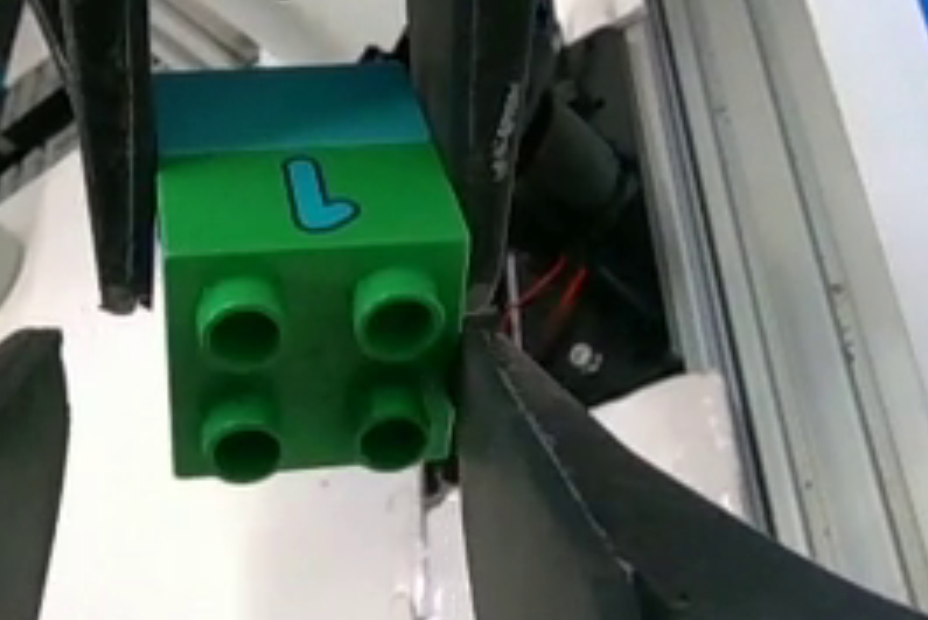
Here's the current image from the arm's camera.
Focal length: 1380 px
Prompt: Judging by the image, how wide do you think the green square brick @ (316, 264) is? Use centimetres. No need to be exact. Spell it out.
Response: three centimetres

Prompt: Can you tell how far the green square brick @ (316, 264) is from the camera? Use centimetres. No need to be exact. Spell it out.
Response: fourteen centimetres

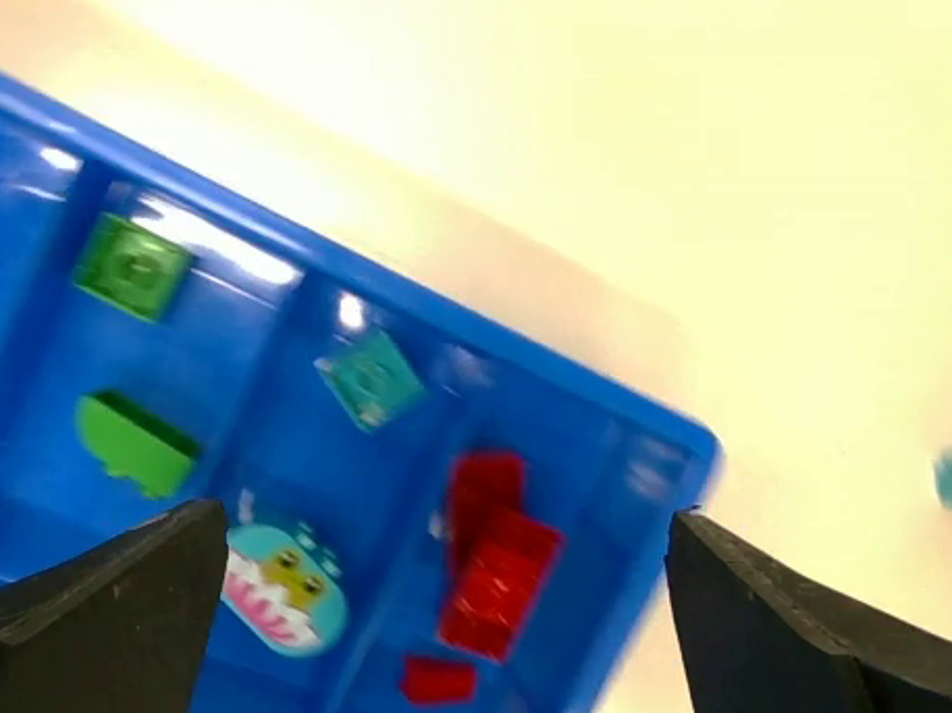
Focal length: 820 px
Prompt: Judging by the image, how wide do you think the small green plastic brick @ (129, 269) is? Use centimetres. No need to be exact. Spell it out.
Response: four centimetres

Prompt: Can you tell how far the small green plastic brick @ (129, 269) is from the camera? Use centimetres. No need to be exact. Spell it out.
Response: thirty-two centimetres

